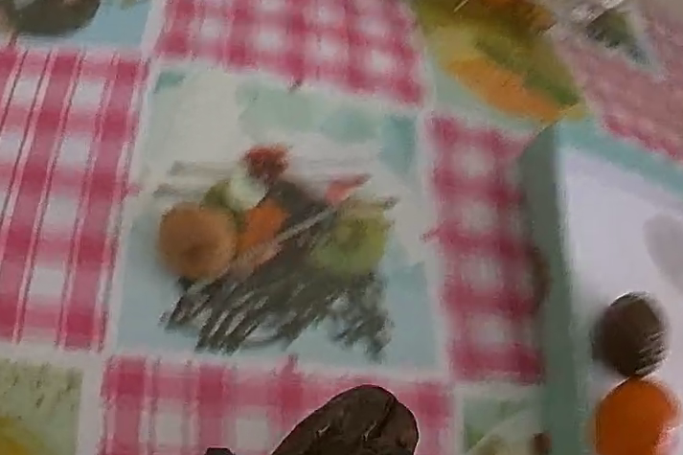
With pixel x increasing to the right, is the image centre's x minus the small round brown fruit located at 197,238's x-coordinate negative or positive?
positive
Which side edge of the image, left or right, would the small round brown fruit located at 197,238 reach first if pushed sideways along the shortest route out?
left
